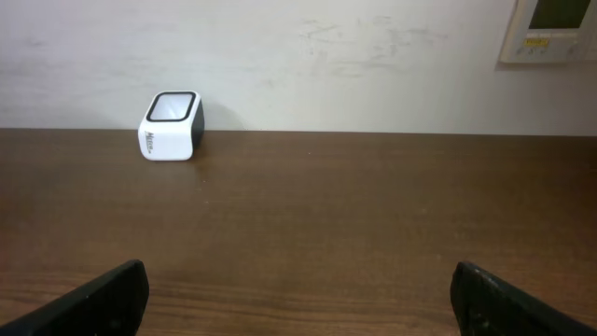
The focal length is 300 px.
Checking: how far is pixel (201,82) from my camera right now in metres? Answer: 0.600 m
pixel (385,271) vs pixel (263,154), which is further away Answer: Pixel (263,154)
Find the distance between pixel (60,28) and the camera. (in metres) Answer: 0.563 m
